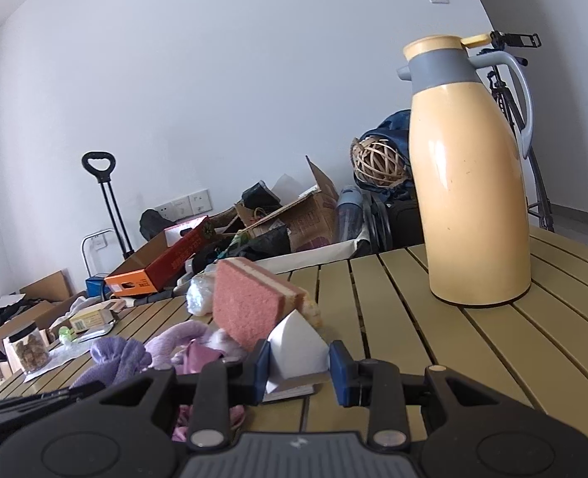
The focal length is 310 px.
<question>Tell me how far into the scene the crumpled white paper at (297, 347) sits, measured from the camera. Roughly is fine. Write numbers in words.</question>
<answer>Thirteen centimetres</answer>
<question>Tell me how far into the scene the point at (273, 145) sits, measured from the camera. Roughly is fine. Write numbers in words.</question>
<answer>One hundred eighteen centimetres</answer>
<question>Tell me how far into the scene the tall cream thermos jug at (470, 190) sits, measured from the camera. Roughly is fine. Write numbers in words.</question>
<answer>Twenty-eight centimetres</answer>
<question>Tell me how far into the scene the point at (170, 351) sits, measured from the camera. Roughly is fine. Write numbers in words.</question>
<answer>Thirty centimetres</answer>
<question>Tell me how far into the scene the point at (473, 378) sits, measured from the camera. Roughly is fine. Write numbers in words.</question>
<answer>Twenty centimetres</answer>
<question>Tell me how far into the scene the point at (271, 304) sits, measured from the camera. Roughly is fine. Write numbers in words.</question>
<answer>Twenty-five centimetres</answer>
